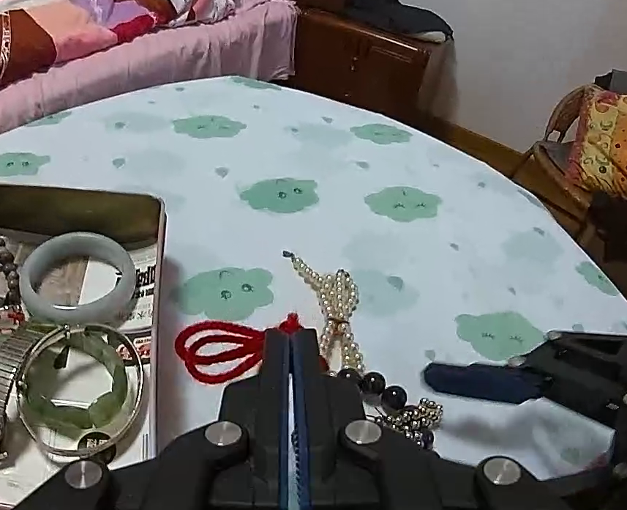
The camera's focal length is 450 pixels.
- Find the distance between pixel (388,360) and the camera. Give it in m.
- I'd estimate 0.265 meters.
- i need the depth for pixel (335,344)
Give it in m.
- Roughly 0.267 meters.
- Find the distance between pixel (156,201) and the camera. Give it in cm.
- 26.6 centimeters, roughly.
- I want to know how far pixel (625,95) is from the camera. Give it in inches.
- Close to 40.6 inches.
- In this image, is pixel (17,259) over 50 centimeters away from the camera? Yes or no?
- No.
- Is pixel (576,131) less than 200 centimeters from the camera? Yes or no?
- Yes.
